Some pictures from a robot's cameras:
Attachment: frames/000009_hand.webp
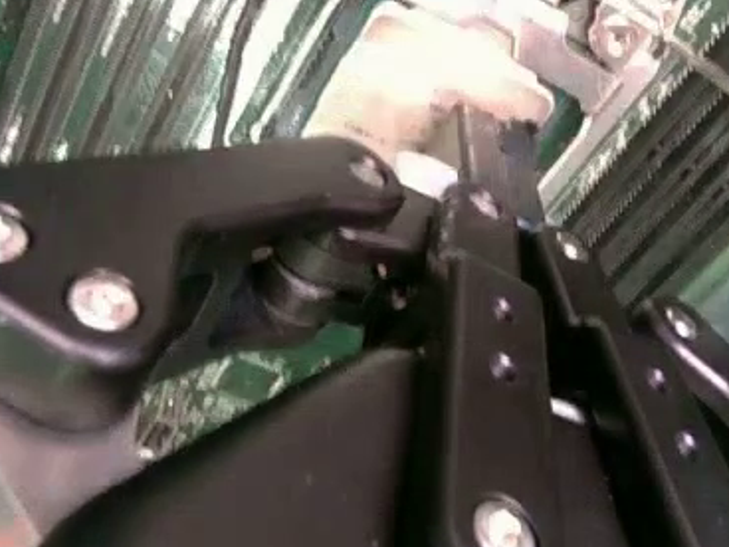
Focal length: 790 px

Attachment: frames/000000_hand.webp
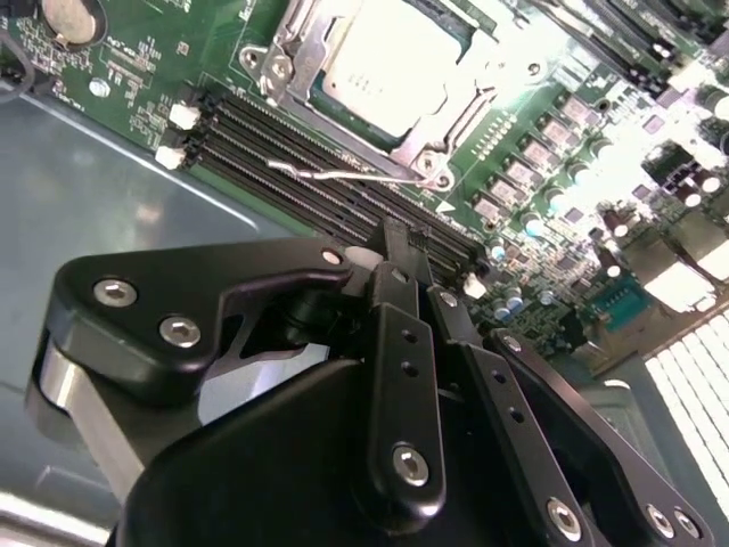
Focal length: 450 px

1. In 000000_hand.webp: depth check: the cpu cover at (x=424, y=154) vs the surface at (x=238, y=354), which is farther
the cpu cover at (x=424, y=154)
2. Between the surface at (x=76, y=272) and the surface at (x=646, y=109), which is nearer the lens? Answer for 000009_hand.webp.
the surface at (x=76, y=272)
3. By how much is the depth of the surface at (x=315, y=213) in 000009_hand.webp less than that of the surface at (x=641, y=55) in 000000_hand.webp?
0.058 m
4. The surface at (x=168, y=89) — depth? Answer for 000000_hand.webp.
0.189 m
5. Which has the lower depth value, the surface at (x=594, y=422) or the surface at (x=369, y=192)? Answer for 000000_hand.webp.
the surface at (x=594, y=422)
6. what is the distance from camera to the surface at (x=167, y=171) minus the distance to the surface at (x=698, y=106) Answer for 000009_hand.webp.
-0.070 m
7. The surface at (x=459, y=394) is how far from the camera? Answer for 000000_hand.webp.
0.094 m
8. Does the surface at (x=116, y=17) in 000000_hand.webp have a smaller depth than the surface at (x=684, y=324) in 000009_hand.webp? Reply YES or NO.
NO
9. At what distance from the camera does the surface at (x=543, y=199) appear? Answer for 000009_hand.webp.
0.176 m
